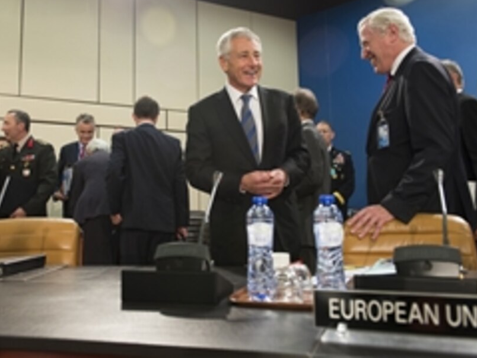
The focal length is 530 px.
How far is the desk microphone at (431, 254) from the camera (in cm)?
82.9
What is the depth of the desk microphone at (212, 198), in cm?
119.9
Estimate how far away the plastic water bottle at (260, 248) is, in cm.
102.0
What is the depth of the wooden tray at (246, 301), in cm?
86.6
